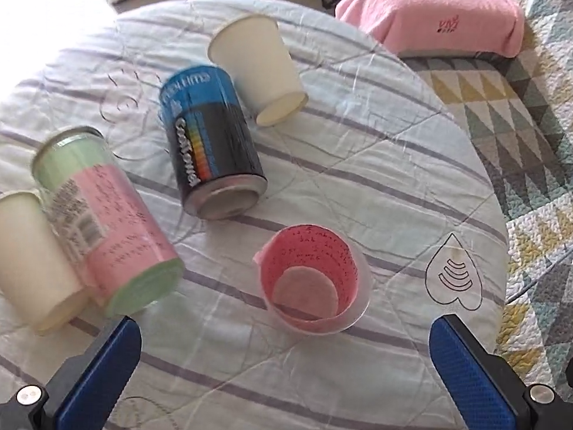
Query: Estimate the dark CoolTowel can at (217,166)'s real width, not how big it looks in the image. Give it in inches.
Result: 2.4 in
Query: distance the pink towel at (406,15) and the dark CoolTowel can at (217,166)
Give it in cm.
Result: 76.1 cm
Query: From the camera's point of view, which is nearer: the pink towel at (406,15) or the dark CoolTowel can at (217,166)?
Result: the dark CoolTowel can
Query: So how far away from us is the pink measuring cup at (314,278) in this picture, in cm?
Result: 27.9 cm
